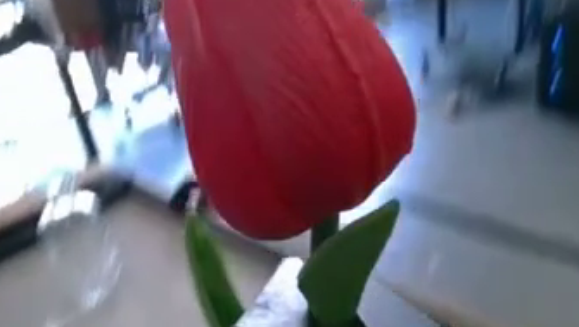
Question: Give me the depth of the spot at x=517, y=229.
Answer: 2.04 m.

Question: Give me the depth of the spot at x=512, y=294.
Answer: 1.74 m.

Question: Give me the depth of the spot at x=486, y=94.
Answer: 3.21 m.

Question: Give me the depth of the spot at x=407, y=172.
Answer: 2.56 m.

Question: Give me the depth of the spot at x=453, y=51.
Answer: 3.71 m.

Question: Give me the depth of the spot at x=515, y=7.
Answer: 3.39 m.

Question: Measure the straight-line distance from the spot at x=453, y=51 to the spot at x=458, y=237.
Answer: 1.99 m.

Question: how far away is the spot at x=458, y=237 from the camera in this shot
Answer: 2.05 m.

